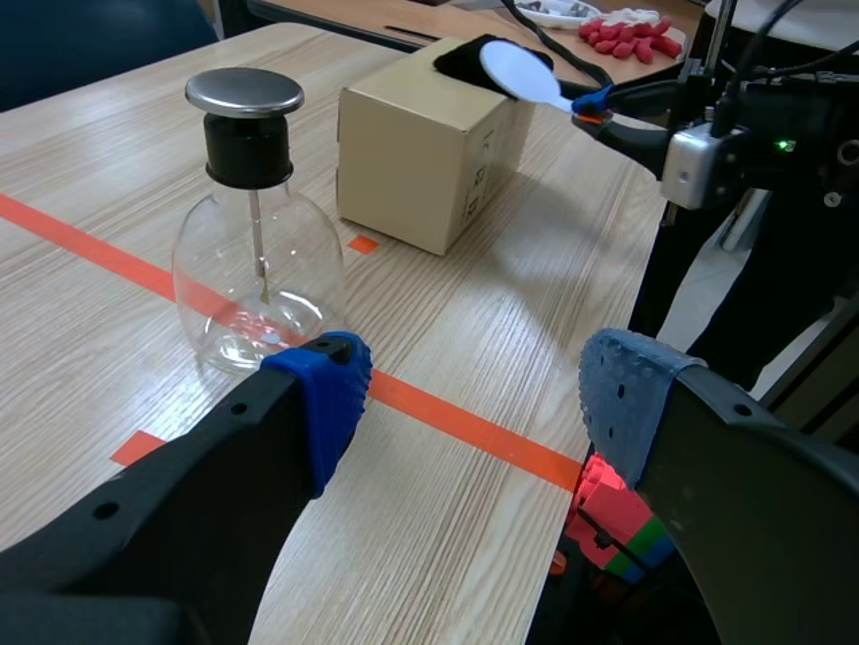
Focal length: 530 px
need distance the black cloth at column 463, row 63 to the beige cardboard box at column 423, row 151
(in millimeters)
roughly 98 millimetres
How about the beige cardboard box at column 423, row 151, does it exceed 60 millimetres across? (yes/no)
yes
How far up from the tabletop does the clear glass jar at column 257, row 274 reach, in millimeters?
roughly 106 millimetres
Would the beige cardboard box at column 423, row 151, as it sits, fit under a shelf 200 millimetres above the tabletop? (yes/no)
yes
